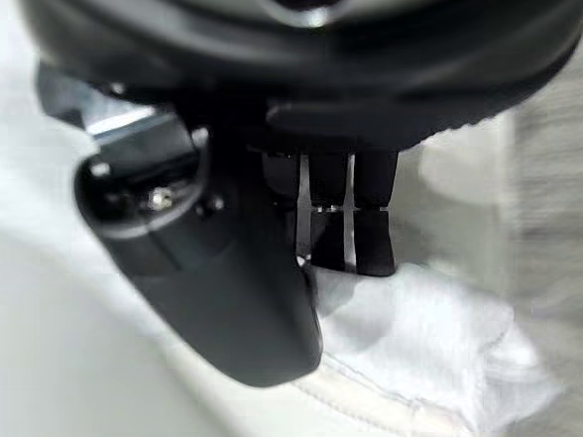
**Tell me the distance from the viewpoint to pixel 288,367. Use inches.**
That's 3.1 inches.

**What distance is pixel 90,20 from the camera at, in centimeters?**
4.1 centimeters or so.

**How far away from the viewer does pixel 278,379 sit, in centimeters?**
Close to 8.1 centimeters.

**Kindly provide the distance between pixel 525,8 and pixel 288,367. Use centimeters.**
It's about 8.6 centimeters.

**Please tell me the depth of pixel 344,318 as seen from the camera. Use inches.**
It's roughly 4.0 inches from the lens.

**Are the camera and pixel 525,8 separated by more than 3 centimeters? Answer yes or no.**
yes

